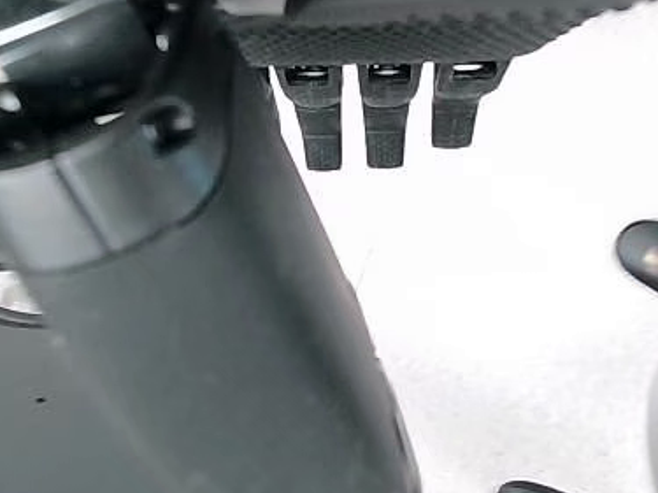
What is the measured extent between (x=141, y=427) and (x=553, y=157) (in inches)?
21.44

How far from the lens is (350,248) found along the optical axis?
637 millimetres

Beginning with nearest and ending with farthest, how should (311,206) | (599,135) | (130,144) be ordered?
(130,144)
(311,206)
(599,135)

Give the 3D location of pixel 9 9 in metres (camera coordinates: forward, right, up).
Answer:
(0.053, -0.033, 0.024)

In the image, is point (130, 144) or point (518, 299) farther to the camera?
point (518, 299)

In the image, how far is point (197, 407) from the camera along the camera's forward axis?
6.5 cm

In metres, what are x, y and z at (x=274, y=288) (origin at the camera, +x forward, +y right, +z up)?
(0.063, -0.006, -0.005)

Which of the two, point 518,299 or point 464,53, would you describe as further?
point 518,299

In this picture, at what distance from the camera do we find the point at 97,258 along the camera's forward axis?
0.052 metres

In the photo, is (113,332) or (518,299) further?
(518,299)

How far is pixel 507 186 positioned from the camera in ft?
1.829

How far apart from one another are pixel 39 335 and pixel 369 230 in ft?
1.470

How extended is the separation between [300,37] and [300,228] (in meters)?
0.032

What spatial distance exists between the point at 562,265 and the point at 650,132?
5.84 inches

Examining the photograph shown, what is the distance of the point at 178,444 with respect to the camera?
6.7 centimetres

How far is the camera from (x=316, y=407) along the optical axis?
0.240 ft

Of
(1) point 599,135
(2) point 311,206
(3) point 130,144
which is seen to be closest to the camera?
(3) point 130,144

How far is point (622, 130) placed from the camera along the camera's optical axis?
1.677 feet

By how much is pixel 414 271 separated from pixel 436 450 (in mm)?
198

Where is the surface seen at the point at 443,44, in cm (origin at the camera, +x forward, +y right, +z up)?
(8.3, 1.8, 3.2)

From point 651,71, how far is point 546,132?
10.3 centimetres

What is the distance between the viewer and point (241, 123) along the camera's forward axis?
59mm

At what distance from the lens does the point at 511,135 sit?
0.552 metres
